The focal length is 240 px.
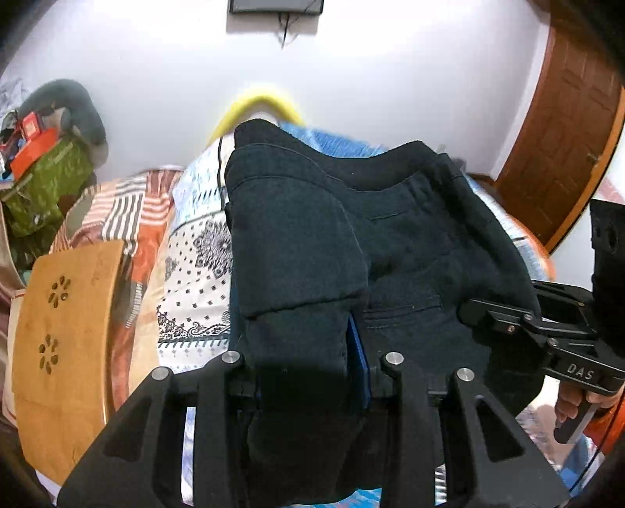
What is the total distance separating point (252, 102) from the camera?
0.97 m

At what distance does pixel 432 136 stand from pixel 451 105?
0.28m

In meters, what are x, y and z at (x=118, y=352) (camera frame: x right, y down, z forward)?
(-0.323, 0.166, 0.276)

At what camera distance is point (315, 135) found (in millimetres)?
496

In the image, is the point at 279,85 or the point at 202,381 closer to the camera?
the point at 202,381

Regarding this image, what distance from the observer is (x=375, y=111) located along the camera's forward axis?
1179 mm

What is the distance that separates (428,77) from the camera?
102.5 cm

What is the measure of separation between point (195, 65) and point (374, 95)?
0.94 meters

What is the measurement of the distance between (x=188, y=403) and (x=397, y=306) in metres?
0.13

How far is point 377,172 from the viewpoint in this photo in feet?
0.65

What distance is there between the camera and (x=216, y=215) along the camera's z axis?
0.36 meters

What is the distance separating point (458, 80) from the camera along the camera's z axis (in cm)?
104.2

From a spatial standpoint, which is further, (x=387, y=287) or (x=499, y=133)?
(x=499, y=133)

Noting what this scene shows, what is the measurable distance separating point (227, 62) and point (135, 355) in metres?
1.15

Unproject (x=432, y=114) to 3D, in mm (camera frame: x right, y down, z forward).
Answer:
(779, -900, 1243)

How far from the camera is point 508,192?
64.64 inches

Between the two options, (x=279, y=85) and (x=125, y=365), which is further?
(x=279, y=85)

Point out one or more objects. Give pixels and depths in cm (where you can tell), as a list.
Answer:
- white wall (391,77): 101.6 cm
- dark navy fabric pants (391,242): 15.7 cm
- patchwork-covered bed (195,274): 31.6 cm
- wooden door (562,149)
